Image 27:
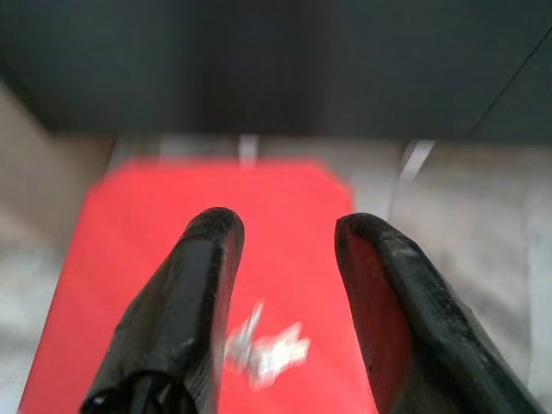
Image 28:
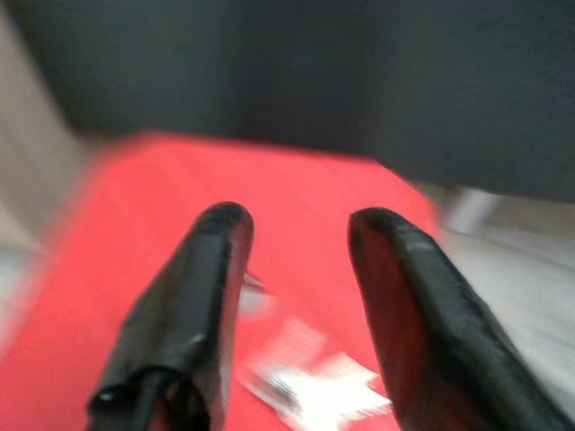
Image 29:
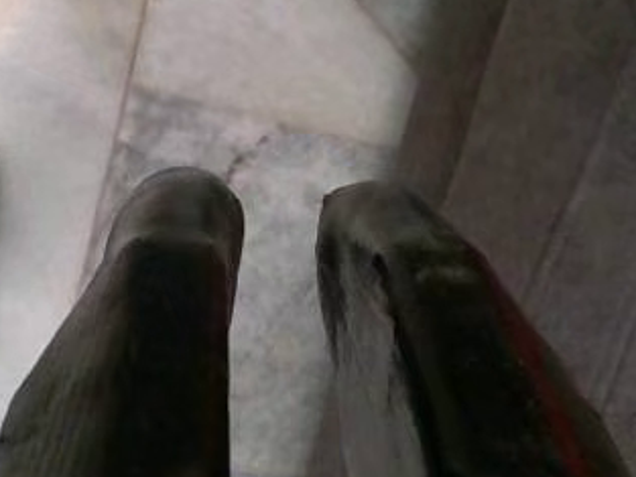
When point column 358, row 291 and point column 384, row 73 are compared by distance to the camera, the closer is point column 358, row 291.
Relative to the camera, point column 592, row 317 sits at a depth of 29.5 cm.
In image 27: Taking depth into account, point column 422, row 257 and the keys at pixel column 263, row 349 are 19.5 cm apart.
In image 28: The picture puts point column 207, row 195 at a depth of 26.4 cm.
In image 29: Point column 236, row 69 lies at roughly 64.0 cm from the camera.
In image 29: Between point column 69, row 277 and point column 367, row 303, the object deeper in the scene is point column 69, row 277.
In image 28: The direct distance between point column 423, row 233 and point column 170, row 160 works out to 24.7 cm.
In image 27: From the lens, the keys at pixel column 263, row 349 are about 23.6 cm away.
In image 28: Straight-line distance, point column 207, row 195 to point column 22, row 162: 43.0 cm.
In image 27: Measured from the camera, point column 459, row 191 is 83.0 cm away.
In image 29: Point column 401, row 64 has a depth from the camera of 68.2 cm.
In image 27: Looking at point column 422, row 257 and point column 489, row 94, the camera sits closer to point column 422, row 257.
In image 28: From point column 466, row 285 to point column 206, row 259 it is 4.6 cm.
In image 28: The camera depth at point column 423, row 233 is 7.3 cm.
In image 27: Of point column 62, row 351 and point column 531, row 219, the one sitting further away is point column 531, row 219.
